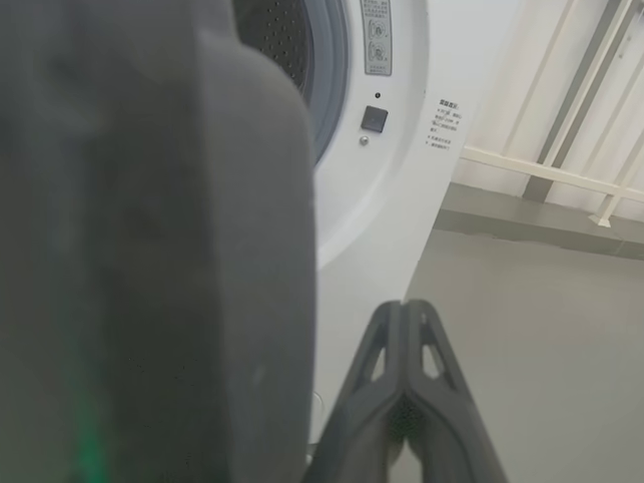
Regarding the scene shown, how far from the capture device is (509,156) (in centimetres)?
164.5

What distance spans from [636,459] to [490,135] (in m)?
1.091

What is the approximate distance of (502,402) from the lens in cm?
86.2

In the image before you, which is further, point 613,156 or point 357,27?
point 613,156

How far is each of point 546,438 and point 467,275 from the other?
1.803 ft

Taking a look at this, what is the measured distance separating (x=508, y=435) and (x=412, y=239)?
470 millimetres

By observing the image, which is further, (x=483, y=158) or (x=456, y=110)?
(x=483, y=158)

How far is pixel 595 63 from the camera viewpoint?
57.61 inches

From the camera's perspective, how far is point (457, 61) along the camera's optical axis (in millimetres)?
443

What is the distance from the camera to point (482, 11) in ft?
1.389

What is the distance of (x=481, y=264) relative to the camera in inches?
53.66

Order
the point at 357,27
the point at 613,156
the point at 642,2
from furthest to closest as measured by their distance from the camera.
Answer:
the point at 613,156 > the point at 642,2 > the point at 357,27

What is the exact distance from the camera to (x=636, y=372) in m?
1.050

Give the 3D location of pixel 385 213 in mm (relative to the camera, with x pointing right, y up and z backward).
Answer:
(64, 28, -509)

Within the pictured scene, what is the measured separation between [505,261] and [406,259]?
1.001m

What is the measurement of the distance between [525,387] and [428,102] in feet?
2.256

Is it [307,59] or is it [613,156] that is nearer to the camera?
[307,59]

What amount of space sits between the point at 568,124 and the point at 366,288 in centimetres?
136.1

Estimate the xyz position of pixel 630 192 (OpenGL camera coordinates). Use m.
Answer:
(1.144, 0.186, -1.685)

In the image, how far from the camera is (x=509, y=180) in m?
1.803

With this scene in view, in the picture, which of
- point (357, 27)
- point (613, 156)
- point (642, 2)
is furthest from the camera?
point (613, 156)

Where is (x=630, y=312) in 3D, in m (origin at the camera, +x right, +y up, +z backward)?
(0.902, -0.209, -1.316)

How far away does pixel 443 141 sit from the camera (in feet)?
1.574
